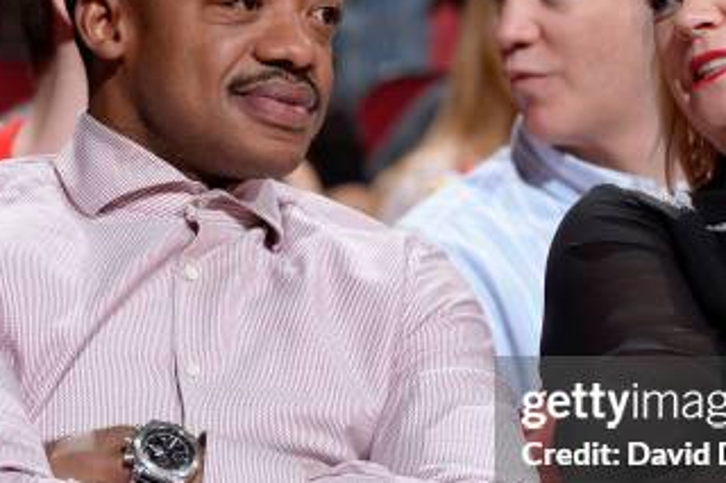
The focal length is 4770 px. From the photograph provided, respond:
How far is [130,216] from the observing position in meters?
5.00

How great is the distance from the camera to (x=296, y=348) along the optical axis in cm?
484

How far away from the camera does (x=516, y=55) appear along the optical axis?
22.7 ft

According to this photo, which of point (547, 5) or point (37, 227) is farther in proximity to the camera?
point (547, 5)

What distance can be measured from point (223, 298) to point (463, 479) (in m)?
0.37

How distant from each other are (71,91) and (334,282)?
4.67 feet

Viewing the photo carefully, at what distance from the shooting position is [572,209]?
200 inches

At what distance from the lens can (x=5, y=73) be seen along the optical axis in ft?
29.2

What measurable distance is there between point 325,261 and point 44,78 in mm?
1611

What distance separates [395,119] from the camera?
960cm

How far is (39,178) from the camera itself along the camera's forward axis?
508cm

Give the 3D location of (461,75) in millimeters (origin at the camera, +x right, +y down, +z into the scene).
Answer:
(170, -285, 8197)

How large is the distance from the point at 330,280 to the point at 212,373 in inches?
11.4

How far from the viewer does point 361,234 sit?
5164 millimetres

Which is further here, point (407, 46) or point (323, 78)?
point (407, 46)

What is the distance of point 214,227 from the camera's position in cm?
498

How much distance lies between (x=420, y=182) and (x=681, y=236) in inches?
125

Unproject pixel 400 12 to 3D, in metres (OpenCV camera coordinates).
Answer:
(0.08, -0.46, 9.67)

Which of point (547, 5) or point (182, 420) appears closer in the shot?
point (182, 420)

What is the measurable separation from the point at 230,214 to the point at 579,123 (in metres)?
1.92

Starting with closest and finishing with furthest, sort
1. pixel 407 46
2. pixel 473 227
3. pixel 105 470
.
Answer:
1. pixel 105 470
2. pixel 473 227
3. pixel 407 46

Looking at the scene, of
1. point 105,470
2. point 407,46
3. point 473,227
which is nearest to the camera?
point 105,470

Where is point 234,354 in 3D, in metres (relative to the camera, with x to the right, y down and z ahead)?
(-0.13, 0.11, 4.79)
